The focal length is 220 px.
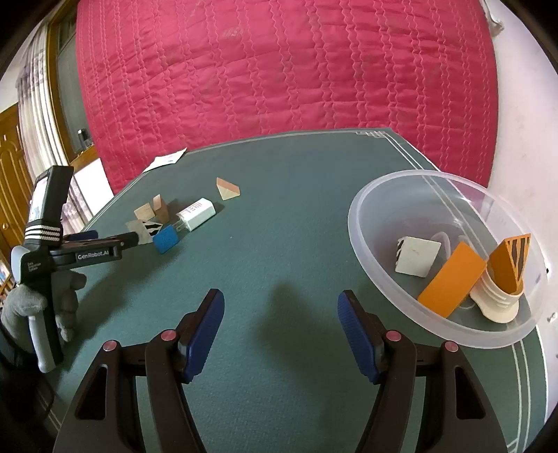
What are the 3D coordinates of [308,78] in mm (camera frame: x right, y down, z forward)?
(82, -448, 488)

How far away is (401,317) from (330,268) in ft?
0.244

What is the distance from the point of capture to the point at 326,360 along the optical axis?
0.123m

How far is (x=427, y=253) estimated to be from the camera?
135 mm

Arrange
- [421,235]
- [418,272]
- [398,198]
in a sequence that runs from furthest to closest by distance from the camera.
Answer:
1. [398,198]
2. [421,235]
3. [418,272]

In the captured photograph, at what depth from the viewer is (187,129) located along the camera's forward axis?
2.028ft

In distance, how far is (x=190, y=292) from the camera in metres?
0.187

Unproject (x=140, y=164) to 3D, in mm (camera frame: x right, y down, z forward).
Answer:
(-570, -294, 715)

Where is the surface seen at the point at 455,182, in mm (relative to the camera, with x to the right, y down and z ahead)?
(228, -69, 203)

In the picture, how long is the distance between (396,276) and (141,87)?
91.0 centimetres

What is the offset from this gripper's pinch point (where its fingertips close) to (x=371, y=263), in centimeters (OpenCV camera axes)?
(6.0, -1.9, 0.4)

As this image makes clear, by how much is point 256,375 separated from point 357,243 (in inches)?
4.68

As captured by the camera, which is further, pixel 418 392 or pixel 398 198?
pixel 398 198

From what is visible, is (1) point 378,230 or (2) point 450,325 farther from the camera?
(1) point 378,230

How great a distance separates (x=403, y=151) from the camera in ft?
1.190

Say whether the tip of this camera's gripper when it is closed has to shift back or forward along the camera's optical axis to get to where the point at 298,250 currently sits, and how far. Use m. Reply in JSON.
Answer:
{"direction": "forward", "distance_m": 0.077}

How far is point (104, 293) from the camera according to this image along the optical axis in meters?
0.201

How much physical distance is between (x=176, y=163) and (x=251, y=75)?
34.1 cm

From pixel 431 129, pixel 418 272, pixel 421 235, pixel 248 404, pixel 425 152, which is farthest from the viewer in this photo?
pixel 425 152

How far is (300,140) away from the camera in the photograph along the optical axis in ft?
1.573

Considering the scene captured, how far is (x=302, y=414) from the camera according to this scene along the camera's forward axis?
9.7 centimetres

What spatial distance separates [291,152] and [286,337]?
0.381 metres

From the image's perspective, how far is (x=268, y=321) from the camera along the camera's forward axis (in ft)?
0.506

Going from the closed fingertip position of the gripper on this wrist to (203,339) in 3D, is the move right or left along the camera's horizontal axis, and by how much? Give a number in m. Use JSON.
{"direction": "left", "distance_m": 0.033}

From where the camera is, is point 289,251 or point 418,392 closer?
point 418,392

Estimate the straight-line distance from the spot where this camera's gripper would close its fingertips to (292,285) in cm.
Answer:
4.8

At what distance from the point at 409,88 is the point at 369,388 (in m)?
0.711
